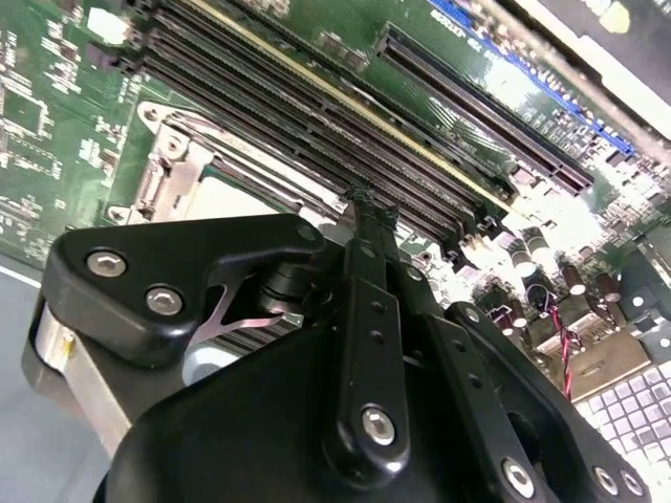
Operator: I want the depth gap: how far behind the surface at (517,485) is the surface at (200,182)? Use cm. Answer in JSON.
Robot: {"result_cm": 10.3}
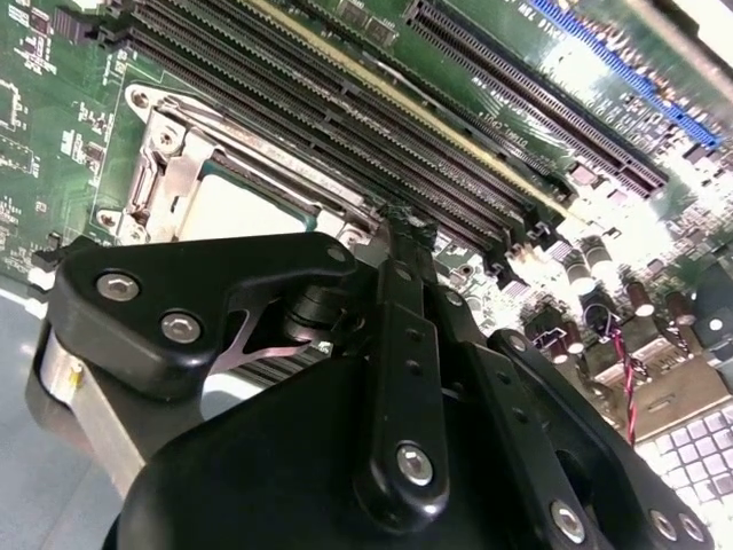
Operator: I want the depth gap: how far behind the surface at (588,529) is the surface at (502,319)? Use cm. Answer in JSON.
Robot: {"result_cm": 12.7}
